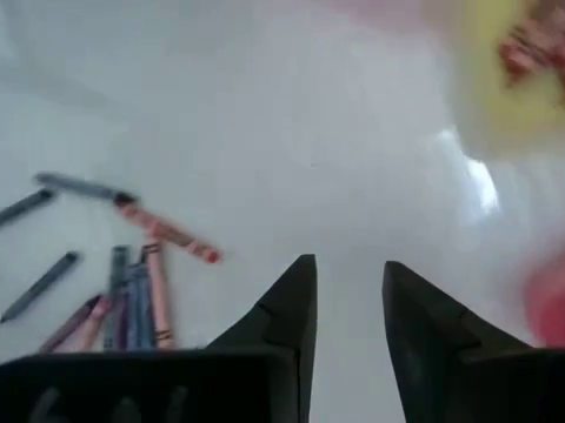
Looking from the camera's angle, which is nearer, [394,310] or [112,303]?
[394,310]

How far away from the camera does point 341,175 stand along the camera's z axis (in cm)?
23.1

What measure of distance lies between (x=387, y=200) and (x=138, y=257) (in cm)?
18.2

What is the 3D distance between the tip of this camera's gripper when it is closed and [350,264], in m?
0.119

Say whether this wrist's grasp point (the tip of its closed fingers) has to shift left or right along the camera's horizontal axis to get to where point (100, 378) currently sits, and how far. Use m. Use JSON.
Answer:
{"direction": "left", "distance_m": 0.037}

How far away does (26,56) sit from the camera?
0.333 meters

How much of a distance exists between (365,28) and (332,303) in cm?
17.3

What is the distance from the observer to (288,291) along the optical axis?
8.2cm

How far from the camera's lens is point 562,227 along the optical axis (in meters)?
0.193

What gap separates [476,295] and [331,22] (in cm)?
19.0

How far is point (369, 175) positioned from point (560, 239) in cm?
11.0

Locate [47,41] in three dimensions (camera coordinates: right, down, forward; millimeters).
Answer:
(-191, -139, 326)

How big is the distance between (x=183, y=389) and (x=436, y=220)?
0.198 meters

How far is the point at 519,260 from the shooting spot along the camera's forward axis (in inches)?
7.81

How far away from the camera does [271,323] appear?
68 millimetres

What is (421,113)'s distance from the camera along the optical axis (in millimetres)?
218

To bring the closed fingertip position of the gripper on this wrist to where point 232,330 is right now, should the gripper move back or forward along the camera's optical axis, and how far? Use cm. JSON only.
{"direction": "back", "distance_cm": 4.2}

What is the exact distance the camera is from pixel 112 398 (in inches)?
1.51

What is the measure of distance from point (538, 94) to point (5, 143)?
1.301 ft

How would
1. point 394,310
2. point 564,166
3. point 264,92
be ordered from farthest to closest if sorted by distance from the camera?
point 264,92 > point 564,166 > point 394,310

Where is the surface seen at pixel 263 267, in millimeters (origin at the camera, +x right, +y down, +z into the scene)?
(-12, 36, 246)

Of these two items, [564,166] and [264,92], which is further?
[264,92]

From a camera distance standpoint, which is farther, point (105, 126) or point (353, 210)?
point (105, 126)

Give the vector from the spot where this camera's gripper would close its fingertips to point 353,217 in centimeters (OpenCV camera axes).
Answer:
(2.3, -1.5, 11.8)

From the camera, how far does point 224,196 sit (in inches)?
10.19

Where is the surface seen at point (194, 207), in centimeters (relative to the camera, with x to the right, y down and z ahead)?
(-5.9, -0.3, 26.7)

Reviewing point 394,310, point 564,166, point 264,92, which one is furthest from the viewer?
point 264,92
